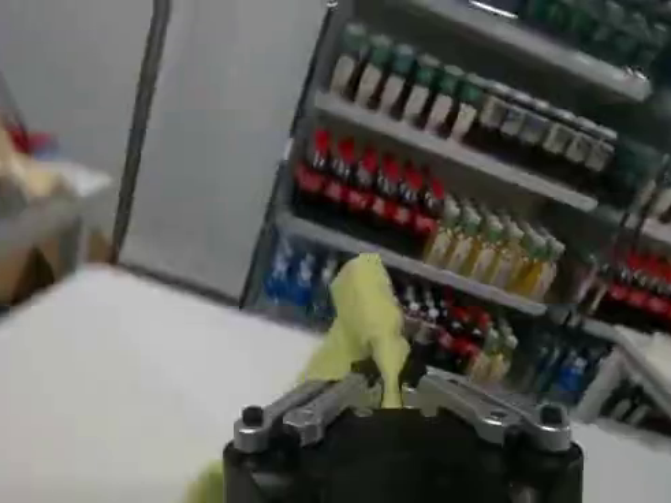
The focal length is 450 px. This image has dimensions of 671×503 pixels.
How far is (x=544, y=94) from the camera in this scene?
1.48 m

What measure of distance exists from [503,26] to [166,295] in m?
1.13

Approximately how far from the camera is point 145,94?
1.83 m

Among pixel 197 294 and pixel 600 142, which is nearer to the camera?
pixel 600 142

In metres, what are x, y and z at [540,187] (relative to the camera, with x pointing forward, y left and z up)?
(1.315, -0.614, 0.190)

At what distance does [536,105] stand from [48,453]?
4.477 feet

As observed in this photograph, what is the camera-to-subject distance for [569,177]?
1368 millimetres

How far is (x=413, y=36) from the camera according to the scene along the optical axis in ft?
4.81

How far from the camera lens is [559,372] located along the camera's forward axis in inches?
57.82

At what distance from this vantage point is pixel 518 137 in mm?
1300

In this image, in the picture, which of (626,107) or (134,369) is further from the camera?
(626,107)

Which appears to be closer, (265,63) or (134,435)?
(134,435)

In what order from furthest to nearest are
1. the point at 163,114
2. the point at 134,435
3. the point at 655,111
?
the point at 163,114, the point at 655,111, the point at 134,435

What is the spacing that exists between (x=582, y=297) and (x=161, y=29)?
5.787 feet

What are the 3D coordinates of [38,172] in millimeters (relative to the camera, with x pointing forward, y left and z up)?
(806, 511, 136)

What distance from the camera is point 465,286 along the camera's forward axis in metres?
1.38

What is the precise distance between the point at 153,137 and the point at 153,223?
1.211 ft

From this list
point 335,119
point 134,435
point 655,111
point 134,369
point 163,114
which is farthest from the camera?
point 163,114

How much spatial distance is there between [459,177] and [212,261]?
1.14m

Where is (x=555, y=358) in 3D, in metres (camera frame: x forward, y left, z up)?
(1.372, -0.693, -0.337)

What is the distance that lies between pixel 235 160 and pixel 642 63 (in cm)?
146.3

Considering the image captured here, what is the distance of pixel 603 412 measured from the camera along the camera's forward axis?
1.52 metres

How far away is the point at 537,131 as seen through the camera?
1.29m
